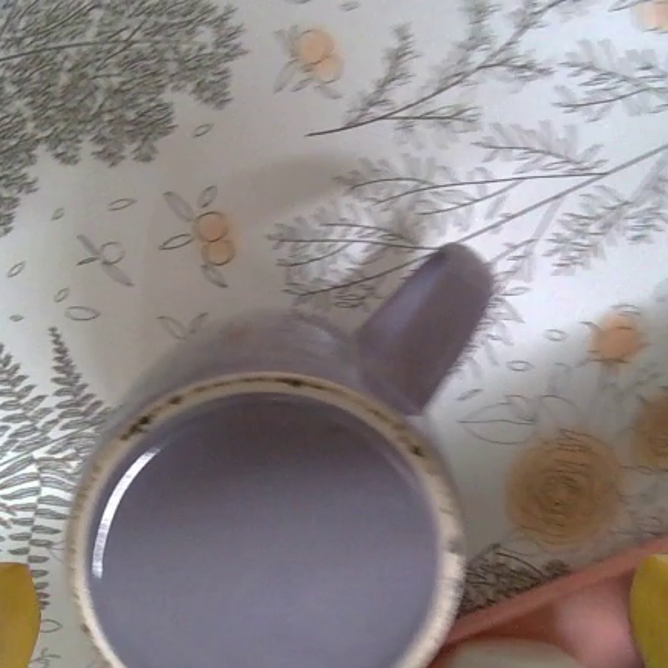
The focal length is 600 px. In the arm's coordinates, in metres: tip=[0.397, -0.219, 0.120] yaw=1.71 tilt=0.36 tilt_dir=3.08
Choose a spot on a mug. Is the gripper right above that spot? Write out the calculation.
Mug: at (270, 567)
Spot straight below the gripper: (325, 549)
Gap right in the picture ≈ -0.011 m
Gap up in the picture ≈ -0.004 m
Picture right, in the arm's axes = (cos(yaw), sin(yaw)) = (cos(1.71), sin(1.71)) = (-0.139, 0.990)
Picture up, in the arm's axes = (-sin(yaw), cos(yaw)) = (-0.990, -0.139)
Move = gap right × picture right + gap up × picture up = -0.011 × (-0.139, 0.990) + (-0.004) × (-0.990, -0.139) = (0.005, -0.010) m
Goal = tip + move = (0.397, -0.219) + (0.005, -0.010) = (0.402, -0.229) m
Distance to move = √(0.005² + (-0.010)²) = 0.011 m
Lined up (within 0.02 m)? 0.011 < 0.02, so yes
